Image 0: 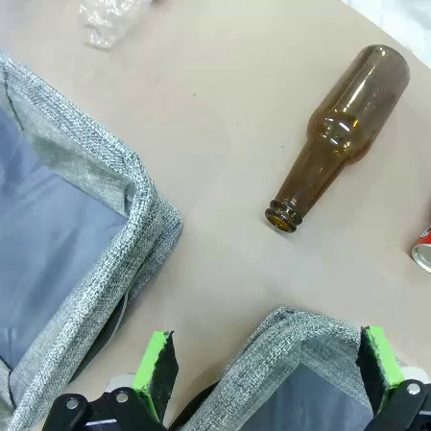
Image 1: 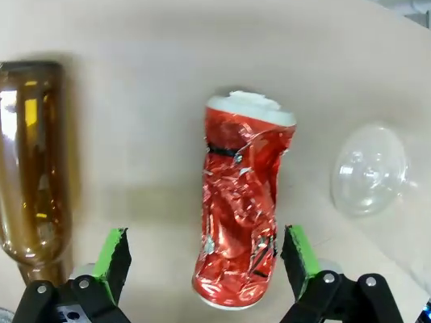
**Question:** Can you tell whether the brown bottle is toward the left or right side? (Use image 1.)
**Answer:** left

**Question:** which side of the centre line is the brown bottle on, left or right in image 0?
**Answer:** right

